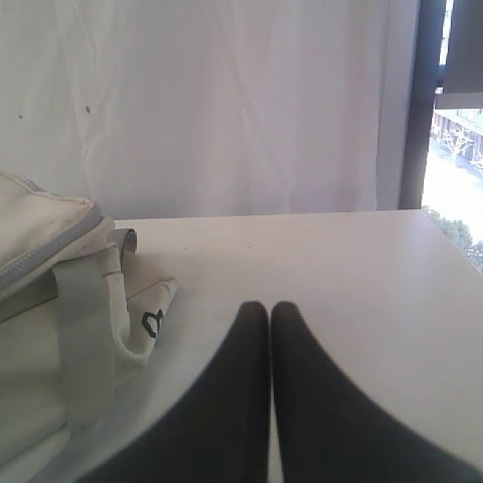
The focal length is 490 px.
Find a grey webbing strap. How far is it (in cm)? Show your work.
Location: (84, 297)
Opposite edges: (79, 258), (92, 423)
Apparent span = √((92 − 79)² + (423 − 258)²) = 166 px
True span ≈ 12.9 cm
Depth = focal length × true span ÷ apparent span = 490 × 12.9 ÷ 166 = 38.1 cm
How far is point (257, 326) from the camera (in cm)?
10.2
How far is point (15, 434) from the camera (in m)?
0.369
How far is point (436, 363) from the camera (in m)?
0.446
